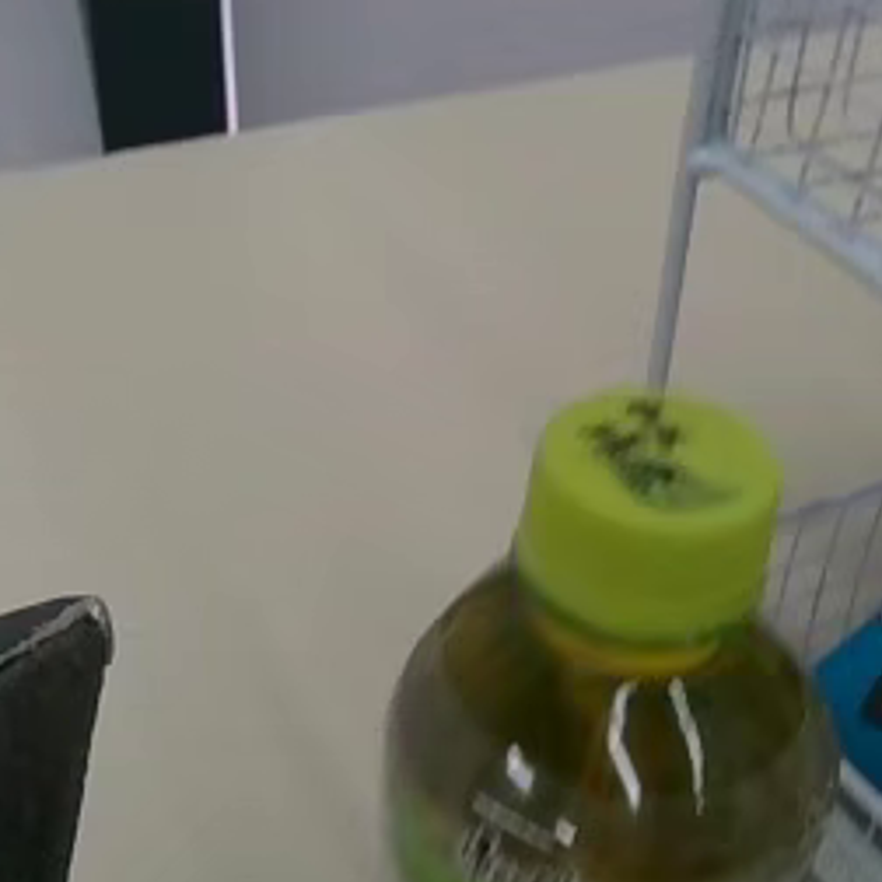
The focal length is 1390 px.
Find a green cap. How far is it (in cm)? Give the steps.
Position in the image: (645, 533)
Opposite edges: (527, 495), (771, 539)
Apparent size = sqrt((771 - 527)^2 + (539 - 495)^2) = 248 px
Physical size ≈ 2.9 cm
Distance = focal length * physical size / apparent size = 1390 * 2.9 / 248 = 16.3 cm
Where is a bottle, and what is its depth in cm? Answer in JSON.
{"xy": [607, 743], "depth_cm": 17.0}
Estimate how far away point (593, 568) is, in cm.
15.9
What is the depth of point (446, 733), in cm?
18.0
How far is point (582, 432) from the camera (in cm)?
16.6
